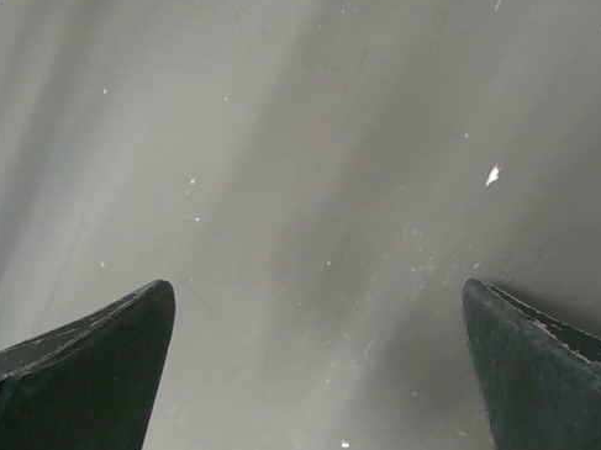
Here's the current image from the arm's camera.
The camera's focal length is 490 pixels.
[INFO] the spot at column 528, row 366 z-depth: 3.9 in
[INFO] the spot at column 490, row 144 z-depth: 6.0 in
[INFO] the spot at column 417, row 388 z-depth: 6.2 in
[INFO] the spot at column 353, row 155 z-depth: 7.4 in
[INFO] the spot at column 428, row 427 z-depth: 6.0 in
[INFO] the spot at column 136, row 247 z-depth: 11.1 in
[INFO] the spot at column 528, row 366–the spot at column 194, row 174 distance: 7.7 in
[INFO] range to the spot at column 194, row 174: 10.0 in
